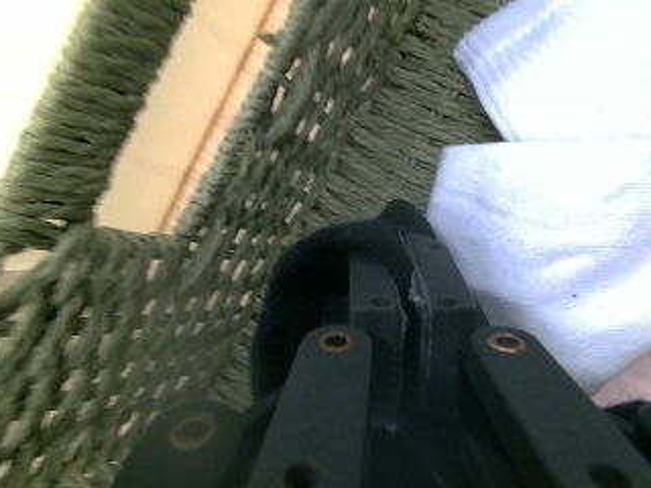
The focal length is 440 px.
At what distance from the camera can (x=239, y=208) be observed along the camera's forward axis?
14.2cm

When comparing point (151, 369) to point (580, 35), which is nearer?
point (580, 35)

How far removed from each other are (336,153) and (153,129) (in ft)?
0.26

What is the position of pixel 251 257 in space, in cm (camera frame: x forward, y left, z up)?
(16.5, 2.7, -0.5)

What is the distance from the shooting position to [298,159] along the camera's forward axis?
15.5 centimetres

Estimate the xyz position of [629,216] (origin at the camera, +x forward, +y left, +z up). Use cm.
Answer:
(10.7, -7.7, 0.7)

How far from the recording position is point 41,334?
109 millimetres

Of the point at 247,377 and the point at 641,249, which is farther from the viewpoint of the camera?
the point at 247,377

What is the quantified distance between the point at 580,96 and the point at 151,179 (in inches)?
6.75

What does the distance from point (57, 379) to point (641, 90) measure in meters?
0.17

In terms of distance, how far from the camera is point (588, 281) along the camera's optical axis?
111mm

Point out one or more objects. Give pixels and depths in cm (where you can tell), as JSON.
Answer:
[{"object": "white ribbed sock", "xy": [615, 253], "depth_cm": 10.9}, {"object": "dark sock", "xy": [312, 275]}]

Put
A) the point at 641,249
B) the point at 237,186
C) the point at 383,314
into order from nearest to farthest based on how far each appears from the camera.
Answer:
the point at 383,314 → the point at 641,249 → the point at 237,186

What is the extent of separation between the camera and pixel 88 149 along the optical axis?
92mm

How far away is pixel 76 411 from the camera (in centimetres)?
13.2

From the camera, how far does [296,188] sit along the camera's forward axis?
16.5 cm

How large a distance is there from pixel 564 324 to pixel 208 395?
5.77 inches

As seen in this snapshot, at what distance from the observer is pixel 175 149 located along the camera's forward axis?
20.4 centimetres
